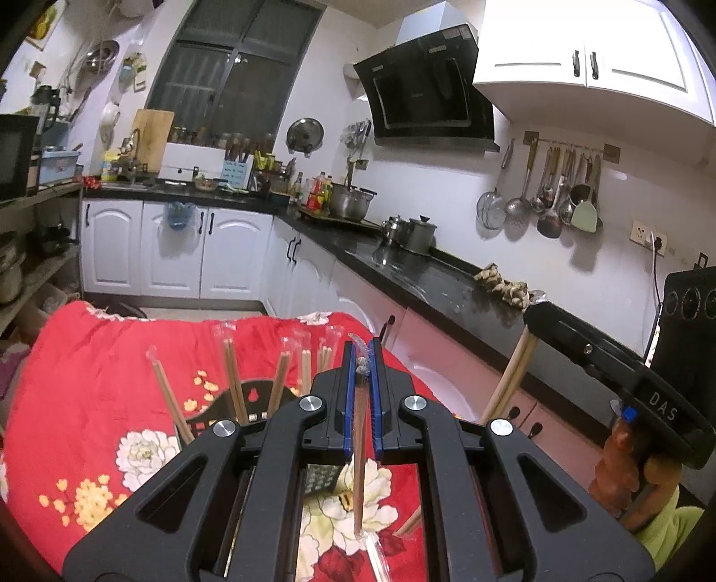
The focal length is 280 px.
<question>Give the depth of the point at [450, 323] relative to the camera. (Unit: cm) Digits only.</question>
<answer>53.0</answer>
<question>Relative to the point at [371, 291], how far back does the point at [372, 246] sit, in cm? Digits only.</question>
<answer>30.2</answer>
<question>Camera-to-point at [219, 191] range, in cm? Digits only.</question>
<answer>161.3</answer>
